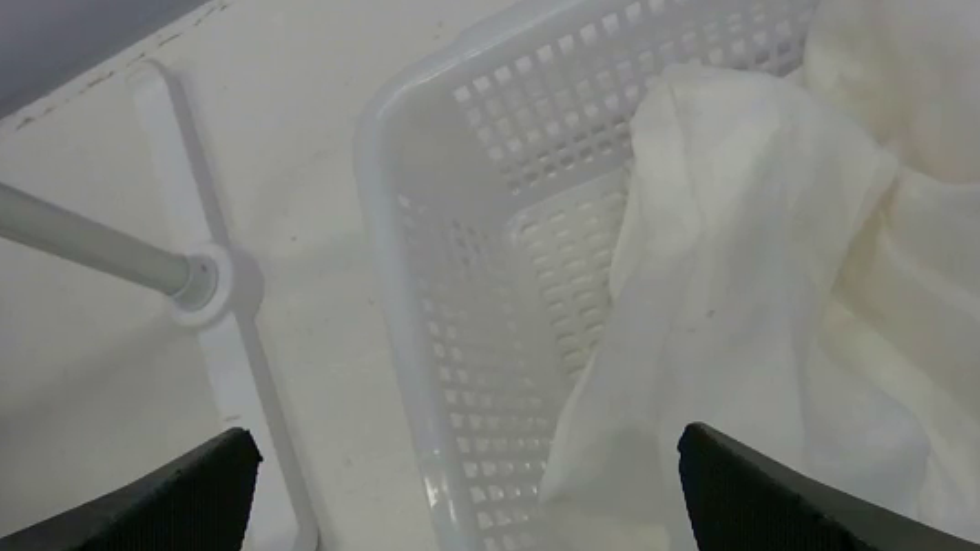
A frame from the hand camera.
The white basket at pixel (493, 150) is to the right of the end effector, true? (yes/no) Answer: yes
Along the gripper's pointing direction, how far is the fingertip plane from the white basket, in centimeters? Digits only. Answer: 22.0
